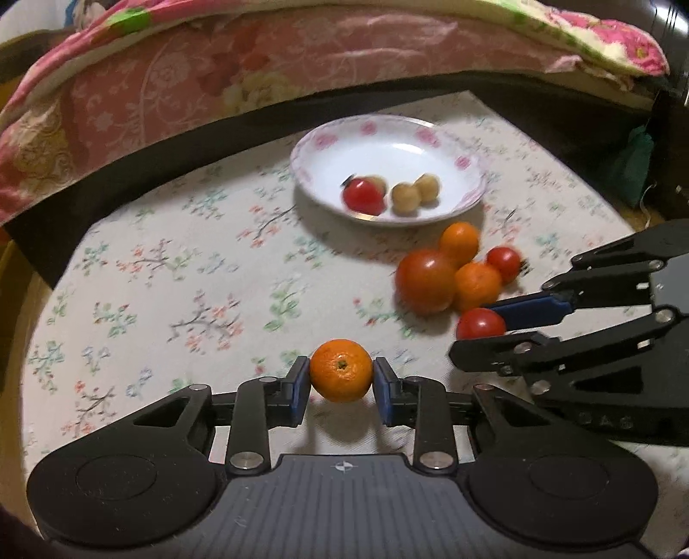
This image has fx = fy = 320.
<question>How far is the point at 274,276 located from the pale floral cloth at 181,275?</question>
<answer>Roughly 3.1 in</answer>
<question>The tangerine at 341,370 is how far from the camera?</question>
<answer>Roughly 5.5 in</answer>
<question>How far does the camera sit from the point at 206,75?</question>
<answer>Roughly 9.8 in</answer>
<question>How much distance separates the camera from the pink flowered quilt at 302,55?</question>
<answer>Roughly 10.8 in</answer>
<question>depth from camera for the pale floral cloth at 181,275</question>
<answer>Roughly 9.3 in</answer>
<question>Guess how far the point at 535,434 is from the lens.</question>
<answer>Roughly 2.5 in</answer>
<question>depth of the point at 513,416</question>
<answer>Roughly 3.1 in</answer>
